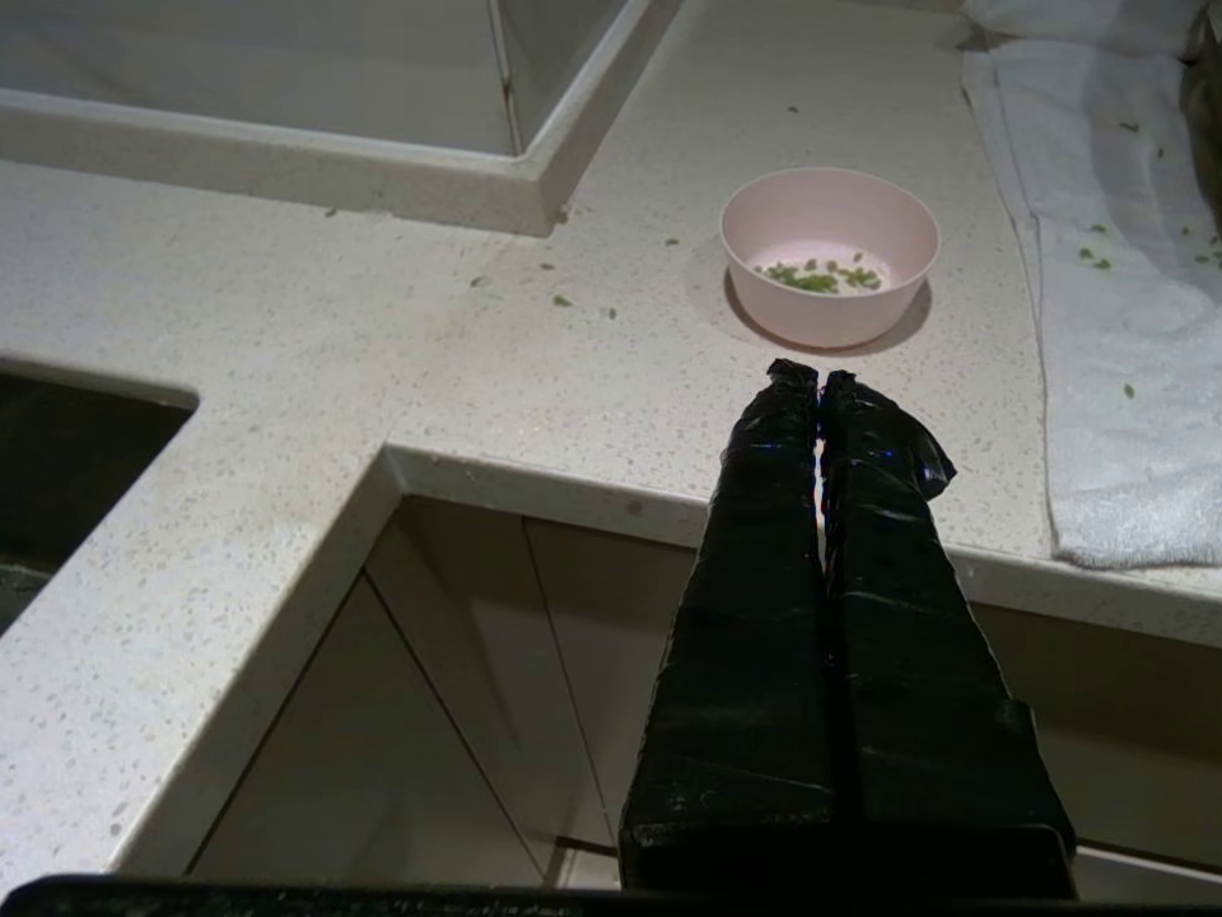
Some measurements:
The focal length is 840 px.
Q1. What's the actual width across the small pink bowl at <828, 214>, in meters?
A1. Something like 0.114 m.

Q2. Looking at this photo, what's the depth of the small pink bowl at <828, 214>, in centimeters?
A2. Depth: 49.6 cm.

